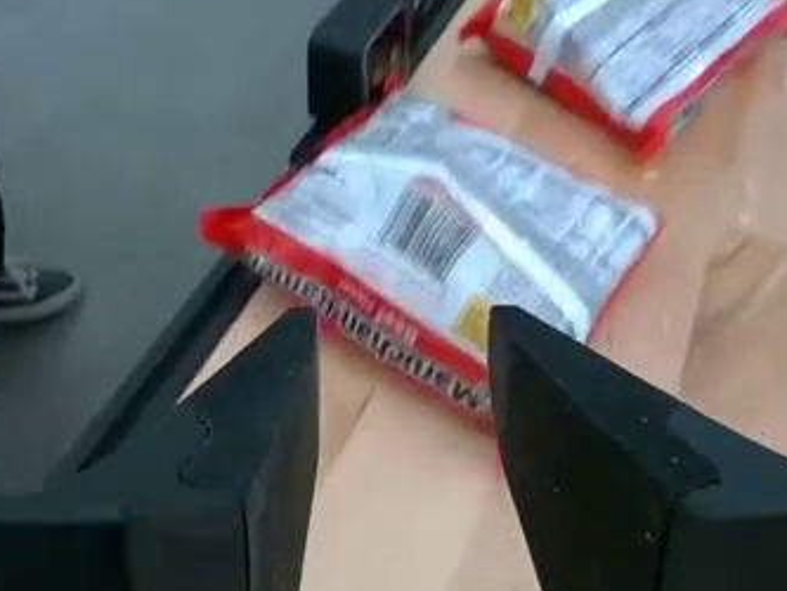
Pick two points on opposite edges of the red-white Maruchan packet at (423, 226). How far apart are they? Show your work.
Actual span ≈ 11.1 cm
Endpoints: (316, 158), (589, 332)
Apparent span = sqrt((589 - 316)^2 + (332 - 158)^2) = 324 px
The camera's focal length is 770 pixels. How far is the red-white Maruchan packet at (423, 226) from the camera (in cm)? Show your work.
Distance from the camera = focal length * actual span / apparent span = 770 * 11.1 / 324 = 26.4 cm
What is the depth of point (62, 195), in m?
1.37
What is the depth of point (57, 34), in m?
1.70
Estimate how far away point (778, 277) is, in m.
0.29
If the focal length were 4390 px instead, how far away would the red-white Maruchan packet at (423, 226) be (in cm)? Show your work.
Distance from the camera = focal length * actual span / apparent span = 4390 * 11.1 / 324 = 150.4 cm
